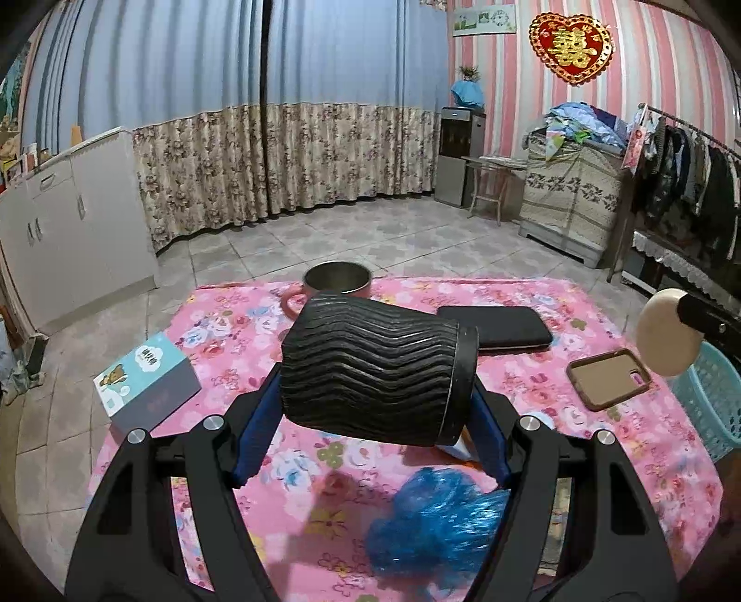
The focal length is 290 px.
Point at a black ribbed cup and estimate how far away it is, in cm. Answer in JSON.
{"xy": [375, 371], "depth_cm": 9.8}
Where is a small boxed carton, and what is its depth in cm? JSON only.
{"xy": [148, 387], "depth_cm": 19.4}
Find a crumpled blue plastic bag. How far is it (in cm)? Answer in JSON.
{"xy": [436, 523], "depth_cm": 12.3}
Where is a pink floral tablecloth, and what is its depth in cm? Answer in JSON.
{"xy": [260, 334], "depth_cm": 33.4}
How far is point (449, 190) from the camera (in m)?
2.705
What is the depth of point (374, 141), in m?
2.391
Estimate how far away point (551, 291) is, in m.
0.429
